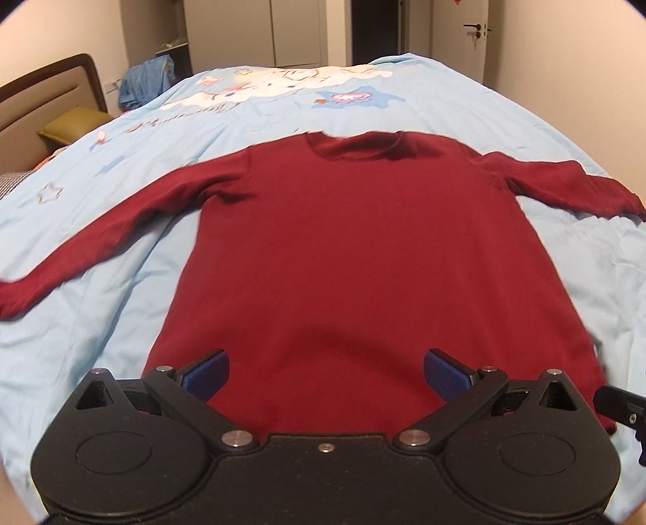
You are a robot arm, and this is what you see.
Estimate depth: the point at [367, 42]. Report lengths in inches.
Depth: 126.2 inches.
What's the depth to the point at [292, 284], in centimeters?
The depth is 27.0 centimeters.
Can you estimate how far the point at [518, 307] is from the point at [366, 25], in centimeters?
Straight line: 447.3 centimeters.
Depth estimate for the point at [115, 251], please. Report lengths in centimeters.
Looks like 30.3 centimeters.
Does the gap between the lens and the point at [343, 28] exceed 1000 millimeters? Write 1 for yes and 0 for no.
1
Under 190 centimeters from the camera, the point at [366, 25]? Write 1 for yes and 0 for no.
0
